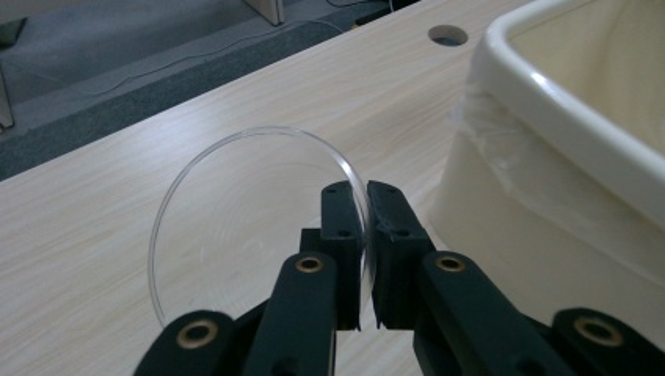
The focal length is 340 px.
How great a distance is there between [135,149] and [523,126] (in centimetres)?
32.3

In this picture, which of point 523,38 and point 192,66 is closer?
point 523,38

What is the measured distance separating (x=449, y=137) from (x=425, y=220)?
0.324 feet

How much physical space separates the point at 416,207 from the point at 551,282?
0.380 feet

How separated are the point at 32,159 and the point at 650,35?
161.0cm

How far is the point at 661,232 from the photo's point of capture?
119 mm

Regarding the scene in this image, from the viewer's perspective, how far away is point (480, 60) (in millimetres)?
150

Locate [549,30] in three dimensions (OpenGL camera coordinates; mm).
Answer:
(121, 88, -188)

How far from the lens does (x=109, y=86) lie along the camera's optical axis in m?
1.43

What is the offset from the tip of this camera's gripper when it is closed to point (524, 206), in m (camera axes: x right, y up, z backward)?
(0.079, -0.001, -0.043)

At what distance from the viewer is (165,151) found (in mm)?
321

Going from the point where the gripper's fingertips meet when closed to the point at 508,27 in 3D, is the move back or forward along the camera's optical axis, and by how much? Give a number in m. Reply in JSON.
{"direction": "forward", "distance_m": 0.040}

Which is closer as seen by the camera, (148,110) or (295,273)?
(295,273)

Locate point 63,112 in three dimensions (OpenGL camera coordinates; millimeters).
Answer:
(-1069, 304, -1341)

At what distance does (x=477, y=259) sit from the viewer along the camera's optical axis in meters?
0.23

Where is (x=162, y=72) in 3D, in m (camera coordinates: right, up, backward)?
(-0.743, 0.505, -1.476)

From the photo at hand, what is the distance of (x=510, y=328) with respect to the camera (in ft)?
0.17

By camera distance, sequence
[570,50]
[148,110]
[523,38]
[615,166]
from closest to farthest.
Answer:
[615,166]
[523,38]
[570,50]
[148,110]

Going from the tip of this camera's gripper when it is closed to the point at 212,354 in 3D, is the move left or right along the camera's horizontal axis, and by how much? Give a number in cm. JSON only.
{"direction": "left", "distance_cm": 2.8}

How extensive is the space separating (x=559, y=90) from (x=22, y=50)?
7.244ft

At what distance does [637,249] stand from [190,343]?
0.514 ft

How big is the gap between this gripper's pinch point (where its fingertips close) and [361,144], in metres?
0.21

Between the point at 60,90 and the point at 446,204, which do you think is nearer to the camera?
the point at 446,204

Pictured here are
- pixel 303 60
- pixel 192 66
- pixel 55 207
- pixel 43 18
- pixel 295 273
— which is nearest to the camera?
pixel 295 273

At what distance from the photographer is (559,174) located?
0.14 metres

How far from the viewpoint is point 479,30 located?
0.43 m

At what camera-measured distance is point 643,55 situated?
0.22m
